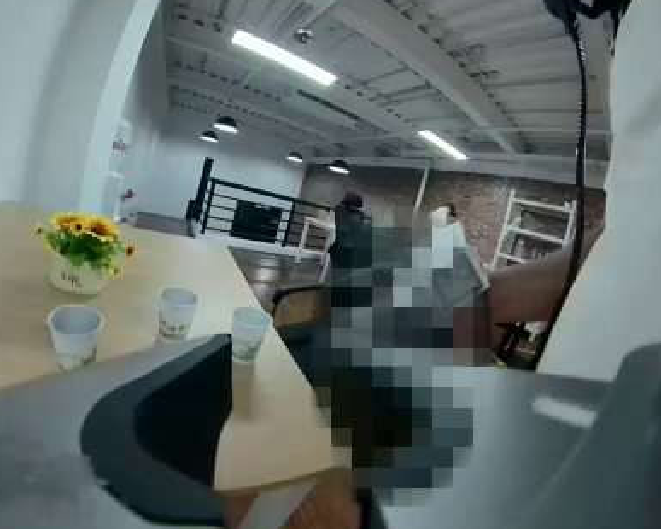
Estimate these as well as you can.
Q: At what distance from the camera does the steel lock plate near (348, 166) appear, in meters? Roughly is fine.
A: I can't see the steel lock plate here.
